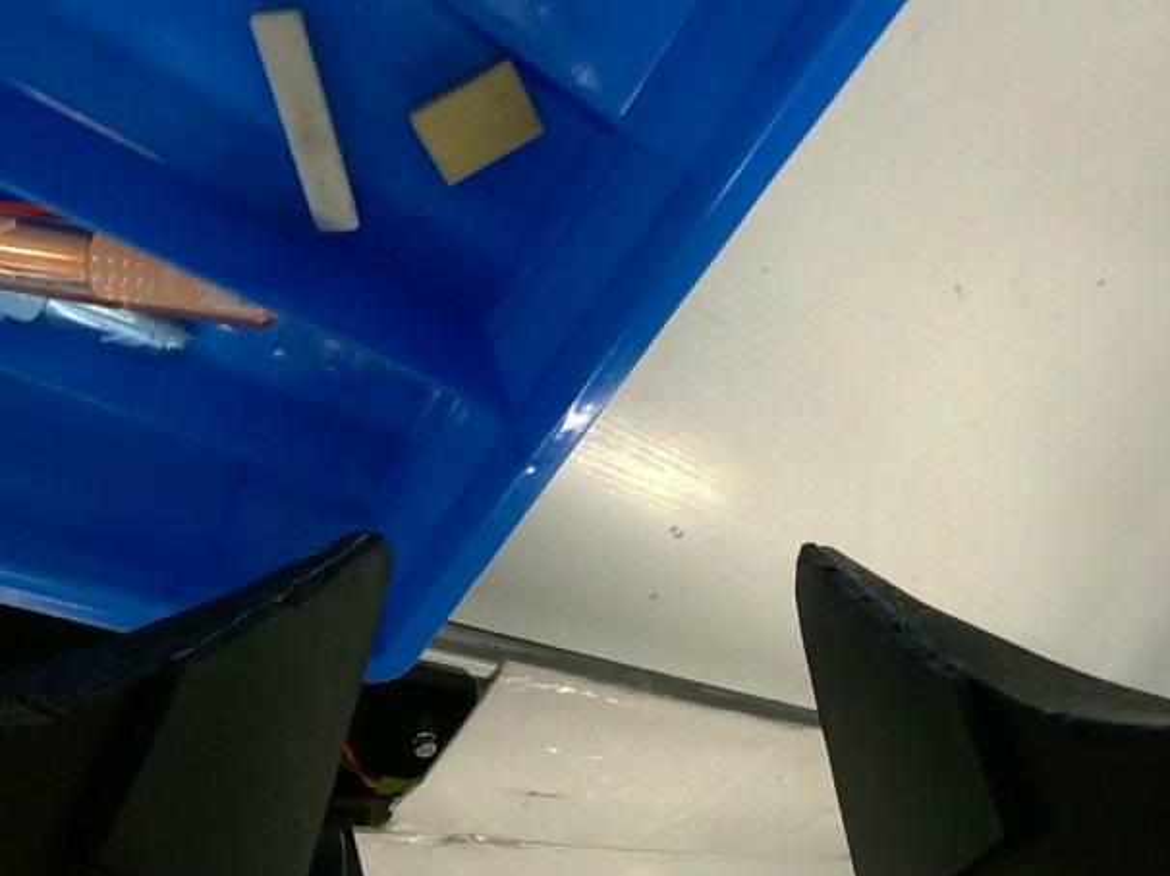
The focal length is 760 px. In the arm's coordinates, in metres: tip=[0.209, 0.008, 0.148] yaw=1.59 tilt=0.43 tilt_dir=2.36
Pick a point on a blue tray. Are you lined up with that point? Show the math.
Blue tray: pixel (452, 338)
Where the gripper would land: (480, 311)
Error right in the picture ≈ -0.012 m
Error up in the picture ≈ -0.002 m
Picture right, in the arm's axes = (cos(yaw), sin(yaw)) = (cos(1.59), sin(1.59)) = (-0.019, 1.000)
Picture up, in the arm's axes = (-sin(yaw), cos(yaw)) = (-1.000, -0.019)
Move = error right × picture right + error up × picture up = -0.012 × (-0.019, 1.000) + (-0.002) × (-1.000, -0.019) = (0.002, -0.012) m
Target = tip + move = (0.209, 0.008) + (0.002, -0.012) = (0.211, -0.004) m
Length of the move = √(0.002² + (-0.012)²) = 0.012 m
Lined up (within 0.02 m)? 0.012 < 0.02, so yes
